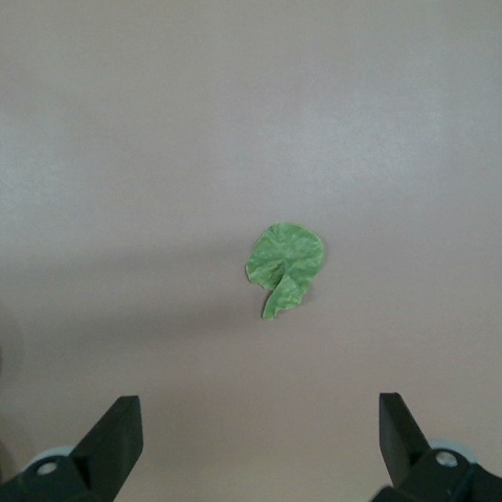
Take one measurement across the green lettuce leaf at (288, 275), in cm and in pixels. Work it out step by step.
True size ≈ 9.7 cm
Opposite edges: (252, 254), (309, 287)
Size in pixels = sqrt((309 - 252)^2 + (287 - 254)^2) = 66 px
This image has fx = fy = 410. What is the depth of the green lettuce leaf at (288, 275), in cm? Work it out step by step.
Depth = focal length * true size / size in pixels = 410 * 9.7 / 66 = 60.3 cm
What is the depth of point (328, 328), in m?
0.611
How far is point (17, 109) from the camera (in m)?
0.560
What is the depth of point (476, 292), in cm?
60.4
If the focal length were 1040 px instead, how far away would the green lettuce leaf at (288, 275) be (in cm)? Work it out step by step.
Depth = focal length * true size / size in pixels = 1040 * 9.7 / 66 = 152.8 cm
